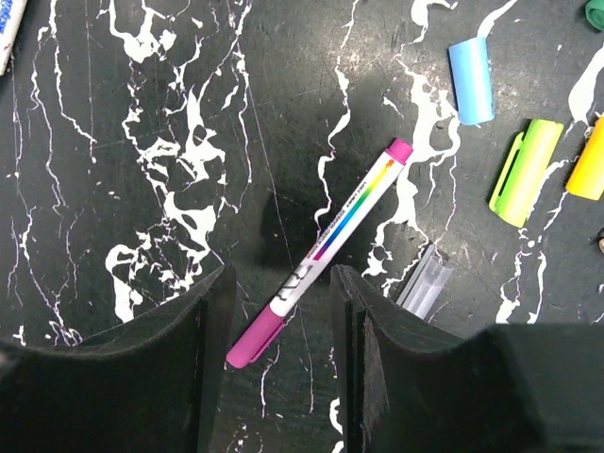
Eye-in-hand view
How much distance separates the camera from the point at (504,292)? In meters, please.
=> About 0.17 m
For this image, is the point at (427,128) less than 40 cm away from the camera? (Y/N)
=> Y
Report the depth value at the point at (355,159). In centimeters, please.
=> About 16 cm
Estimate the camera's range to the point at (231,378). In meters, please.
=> About 0.21 m
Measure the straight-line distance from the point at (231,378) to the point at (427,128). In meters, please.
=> About 0.17 m
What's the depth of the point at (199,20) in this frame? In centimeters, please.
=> About 15 cm
